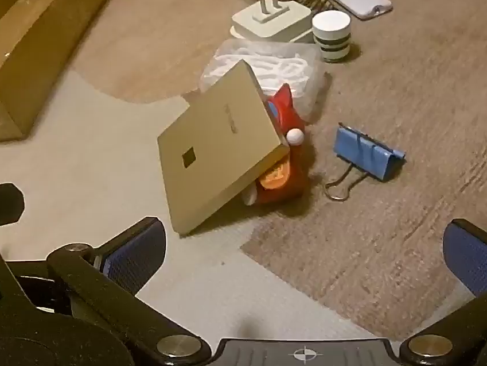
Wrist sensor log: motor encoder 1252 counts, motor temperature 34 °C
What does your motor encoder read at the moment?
1252 counts
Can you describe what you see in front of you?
I see a flat gold-coloured box leaning against a red object, with a large blue binder clip lying to the right on a brown textured surface. Behind them are a clear container with white contents, a small white cylindrical container with dark bands and a few pale items. The jaws of my gripper are open along the bottom of the view.
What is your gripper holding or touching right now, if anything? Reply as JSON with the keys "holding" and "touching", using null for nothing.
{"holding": null, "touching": null}
Quick one: is the striped cup at (331, 36) under 45 millimetres wide? (yes/no)
Yes.
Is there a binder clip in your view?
Yes, there is a binder clip in view.
